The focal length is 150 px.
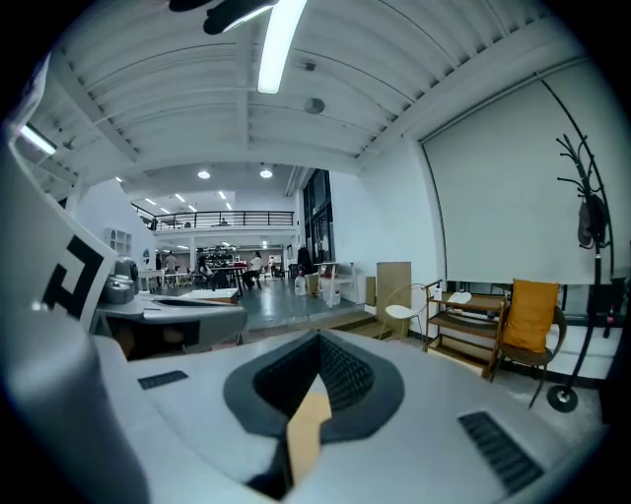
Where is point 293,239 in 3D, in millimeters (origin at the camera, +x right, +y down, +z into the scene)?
(-950, -588, 5871)

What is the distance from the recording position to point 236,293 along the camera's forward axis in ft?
5.461

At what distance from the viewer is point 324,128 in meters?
1.751

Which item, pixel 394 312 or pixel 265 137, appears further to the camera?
pixel 265 137

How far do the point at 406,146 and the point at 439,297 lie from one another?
1909mm

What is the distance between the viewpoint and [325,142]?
6.694 feet

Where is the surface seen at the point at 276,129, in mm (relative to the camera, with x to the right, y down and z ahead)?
(-565, -1746, 1678)

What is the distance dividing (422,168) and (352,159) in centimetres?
136.8

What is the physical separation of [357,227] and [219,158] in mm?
2604

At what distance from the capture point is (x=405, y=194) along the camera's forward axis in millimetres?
1707

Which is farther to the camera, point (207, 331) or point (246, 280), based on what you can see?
point (246, 280)

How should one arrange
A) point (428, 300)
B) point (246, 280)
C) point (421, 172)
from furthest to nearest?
point (246, 280)
point (421, 172)
point (428, 300)

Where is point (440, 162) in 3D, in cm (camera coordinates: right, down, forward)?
(151.4, -112.9, 134.8)

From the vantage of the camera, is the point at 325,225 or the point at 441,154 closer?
the point at 441,154

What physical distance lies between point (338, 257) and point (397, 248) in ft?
5.581

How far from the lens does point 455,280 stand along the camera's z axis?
130.7 centimetres

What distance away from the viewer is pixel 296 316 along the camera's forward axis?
2.084 m

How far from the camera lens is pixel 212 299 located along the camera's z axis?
1.343m

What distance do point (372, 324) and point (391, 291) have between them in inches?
21.99

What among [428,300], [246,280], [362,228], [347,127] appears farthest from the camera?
[246,280]

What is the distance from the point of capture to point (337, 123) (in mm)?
1659

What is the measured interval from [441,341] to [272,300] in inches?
116.20

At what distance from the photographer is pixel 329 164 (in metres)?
2.310
